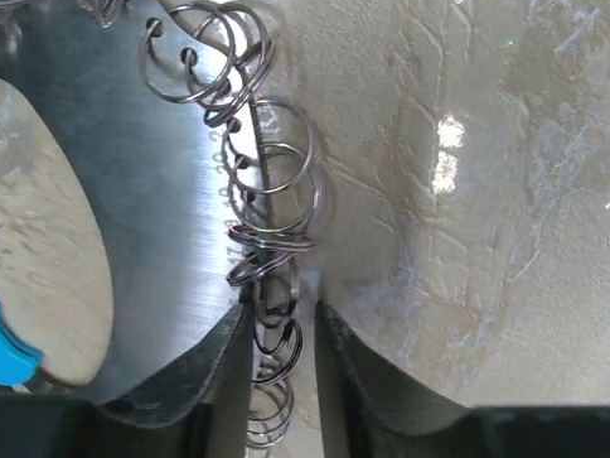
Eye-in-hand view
Looking at this photo, would you say point [347, 173] is nearer to the camera than point [265, 364]? Reply YES or NO. YES
I'm trying to tell which is farther from the camera, point [295, 432] or point [324, 300]. Point [295, 432]
Looking at this photo, would you say point [541, 227] is nearer to the camera than point [158, 396]? Reply YES or NO. NO
Find the distance between point [295, 432] and point [324, 300]. (Unit: m) 0.064 metres
How much distance separates the camera from point [266, 217] (m)? 0.136 metres
Not the pixel distance, the real one: how far is point [266, 217] from point [265, 364] (m)? 0.056 metres
